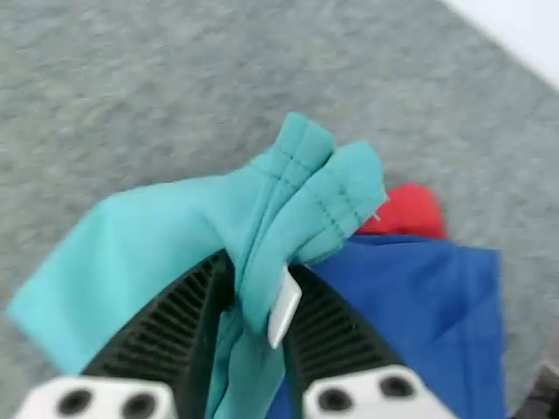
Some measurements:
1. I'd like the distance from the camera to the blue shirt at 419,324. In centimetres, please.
20.0 cm
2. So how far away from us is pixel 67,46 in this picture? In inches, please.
10.6 in
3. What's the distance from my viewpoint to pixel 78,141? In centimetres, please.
24.6 cm
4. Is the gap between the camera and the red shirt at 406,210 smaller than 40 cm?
yes
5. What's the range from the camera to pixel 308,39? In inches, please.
11.5 in
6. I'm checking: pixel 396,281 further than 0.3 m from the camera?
no
